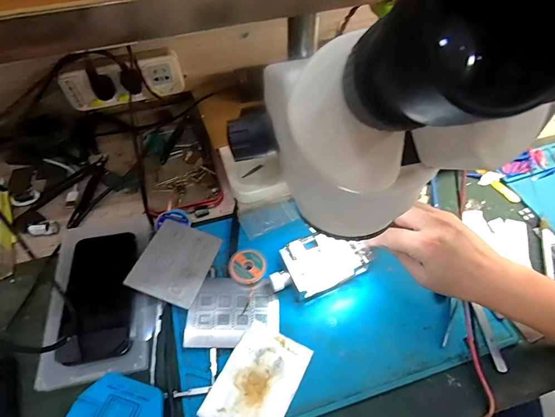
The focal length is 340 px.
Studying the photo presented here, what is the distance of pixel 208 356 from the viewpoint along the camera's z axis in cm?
36.1

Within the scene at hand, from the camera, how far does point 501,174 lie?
48.9cm

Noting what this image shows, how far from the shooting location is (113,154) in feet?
1.782

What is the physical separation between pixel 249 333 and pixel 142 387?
0.114 m

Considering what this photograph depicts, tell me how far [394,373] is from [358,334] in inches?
2.00

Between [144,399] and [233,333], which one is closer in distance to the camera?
[144,399]

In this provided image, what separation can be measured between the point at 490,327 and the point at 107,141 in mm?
587

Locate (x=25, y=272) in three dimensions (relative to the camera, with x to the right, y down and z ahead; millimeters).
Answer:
(-311, 79, 424)

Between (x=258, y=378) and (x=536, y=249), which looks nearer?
(x=258, y=378)

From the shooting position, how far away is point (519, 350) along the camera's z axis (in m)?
0.355

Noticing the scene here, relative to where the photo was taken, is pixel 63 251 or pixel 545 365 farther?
pixel 63 251

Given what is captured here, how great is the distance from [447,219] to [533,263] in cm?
17.3

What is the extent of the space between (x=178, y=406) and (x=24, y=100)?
0.524m

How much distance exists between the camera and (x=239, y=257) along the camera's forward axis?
417 millimetres

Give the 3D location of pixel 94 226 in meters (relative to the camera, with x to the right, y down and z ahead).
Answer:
(-0.236, 0.023, 0.444)

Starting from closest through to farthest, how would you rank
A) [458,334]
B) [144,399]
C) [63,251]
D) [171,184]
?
[144,399], [458,334], [63,251], [171,184]

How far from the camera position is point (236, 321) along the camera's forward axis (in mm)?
379

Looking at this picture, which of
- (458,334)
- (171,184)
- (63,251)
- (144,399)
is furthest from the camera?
(171,184)

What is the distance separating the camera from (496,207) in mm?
462

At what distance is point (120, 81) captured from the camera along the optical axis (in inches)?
21.56

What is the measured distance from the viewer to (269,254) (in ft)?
1.389

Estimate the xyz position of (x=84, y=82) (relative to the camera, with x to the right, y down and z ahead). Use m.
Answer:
(-0.298, -0.195, 0.533)

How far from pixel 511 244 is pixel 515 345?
12.7cm
